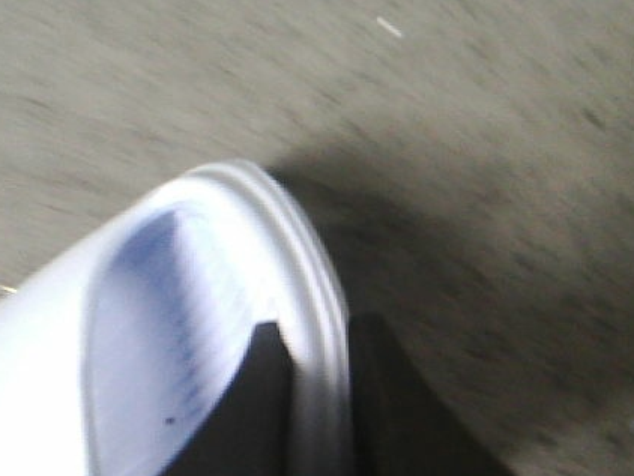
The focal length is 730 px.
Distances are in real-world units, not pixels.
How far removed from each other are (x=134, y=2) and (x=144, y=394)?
0.166m

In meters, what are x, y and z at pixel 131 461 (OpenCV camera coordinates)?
(-0.034, 0.040, 0.139)

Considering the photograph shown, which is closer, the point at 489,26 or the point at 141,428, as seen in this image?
the point at 141,428

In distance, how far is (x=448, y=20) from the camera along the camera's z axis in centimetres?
17.9

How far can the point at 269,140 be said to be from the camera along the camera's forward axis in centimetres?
21.3

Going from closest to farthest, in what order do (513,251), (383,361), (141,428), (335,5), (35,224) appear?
(383,361) → (141,428) → (513,251) → (335,5) → (35,224)

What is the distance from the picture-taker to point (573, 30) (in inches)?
6.26

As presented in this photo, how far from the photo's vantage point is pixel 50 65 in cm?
29.1

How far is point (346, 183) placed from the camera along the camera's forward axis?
19.4 cm

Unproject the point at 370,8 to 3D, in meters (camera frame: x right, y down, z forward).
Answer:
(0.014, -0.062, 0.194)

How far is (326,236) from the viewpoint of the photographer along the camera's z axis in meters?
0.196

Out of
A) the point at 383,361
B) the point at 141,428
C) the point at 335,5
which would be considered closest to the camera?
the point at 383,361

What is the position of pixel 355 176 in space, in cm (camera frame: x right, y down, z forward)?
(1.0, -1.6, 19.3)

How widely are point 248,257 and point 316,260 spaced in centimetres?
1.7

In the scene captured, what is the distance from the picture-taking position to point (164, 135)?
24.3 centimetres

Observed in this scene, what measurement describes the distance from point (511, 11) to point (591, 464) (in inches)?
3.92

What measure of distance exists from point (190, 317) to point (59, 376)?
0.089 ft

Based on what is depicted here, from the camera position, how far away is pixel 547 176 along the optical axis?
0.160 metres

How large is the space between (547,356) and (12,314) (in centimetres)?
13.0

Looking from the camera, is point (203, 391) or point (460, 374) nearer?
point (203, 391)

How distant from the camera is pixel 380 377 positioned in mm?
95

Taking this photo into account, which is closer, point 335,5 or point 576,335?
point 576,335

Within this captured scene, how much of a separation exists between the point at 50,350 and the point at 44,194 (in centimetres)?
14.4
